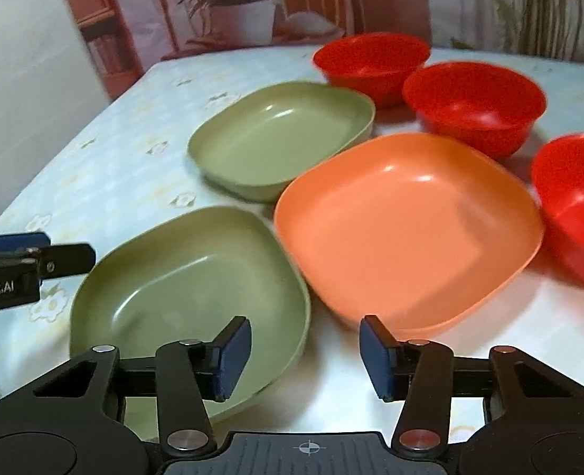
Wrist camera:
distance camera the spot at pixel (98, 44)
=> Depth: 82.8 cm.
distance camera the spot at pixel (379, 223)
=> Depth: 26.3 cm.
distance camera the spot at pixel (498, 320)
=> Depth: 19.6 cm.
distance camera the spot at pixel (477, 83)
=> Depth: 30.6 cm.
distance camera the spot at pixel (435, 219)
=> Depth: 25.4 cm.
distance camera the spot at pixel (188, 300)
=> Depth: 25.2 cm.
